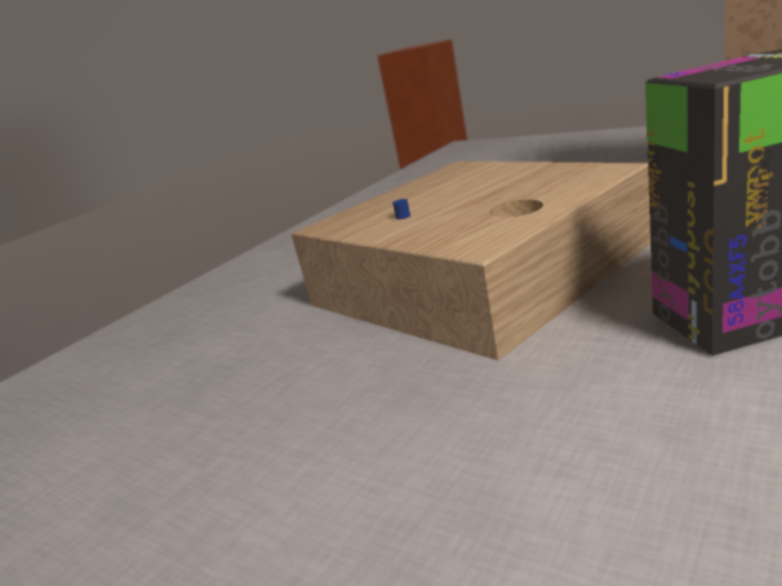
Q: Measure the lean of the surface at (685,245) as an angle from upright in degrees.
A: 0°.
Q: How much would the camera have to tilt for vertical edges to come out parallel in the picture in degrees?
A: 23°.
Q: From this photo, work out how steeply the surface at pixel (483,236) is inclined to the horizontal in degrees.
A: 0°.
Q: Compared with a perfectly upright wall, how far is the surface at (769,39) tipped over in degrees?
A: 0°.
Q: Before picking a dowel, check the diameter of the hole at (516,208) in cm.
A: 2 centimetres.
